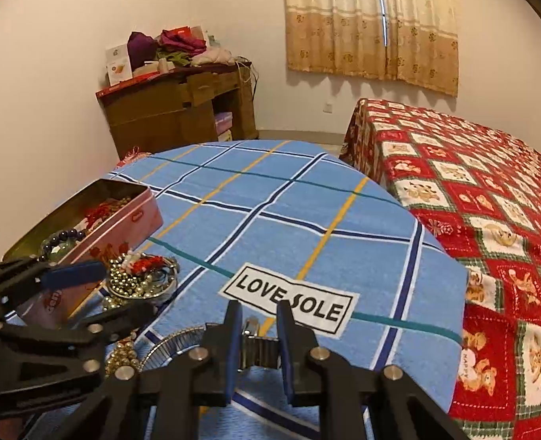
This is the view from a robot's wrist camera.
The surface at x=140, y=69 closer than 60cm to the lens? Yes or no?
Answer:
no
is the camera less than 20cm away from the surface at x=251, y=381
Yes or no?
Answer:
yes
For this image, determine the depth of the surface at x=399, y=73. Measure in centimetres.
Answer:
144.3cm
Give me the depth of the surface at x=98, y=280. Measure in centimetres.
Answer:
15.6cm
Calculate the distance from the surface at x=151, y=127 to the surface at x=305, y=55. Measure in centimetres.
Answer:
134.9cm
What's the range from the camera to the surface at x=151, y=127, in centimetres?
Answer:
114.2cm
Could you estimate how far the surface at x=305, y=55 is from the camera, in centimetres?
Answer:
164.5cm
